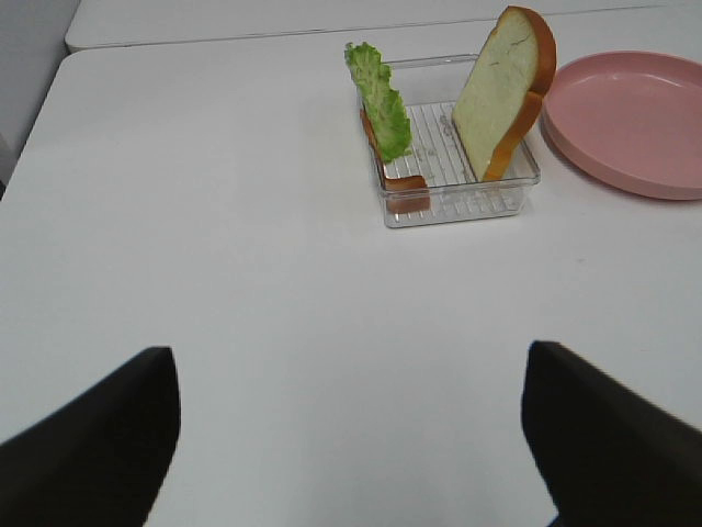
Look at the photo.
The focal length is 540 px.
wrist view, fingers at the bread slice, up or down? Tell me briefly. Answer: Up.
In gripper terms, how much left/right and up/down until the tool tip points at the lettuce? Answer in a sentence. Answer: Slide 4.0 centimeters right and 0.8 centimeters up.
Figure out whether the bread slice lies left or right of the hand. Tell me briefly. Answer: My answer: right.
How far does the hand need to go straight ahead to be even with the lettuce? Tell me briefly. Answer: 43.3 centimeters along the approach axis.
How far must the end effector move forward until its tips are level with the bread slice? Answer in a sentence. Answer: I'd say 37.8 centimeters.
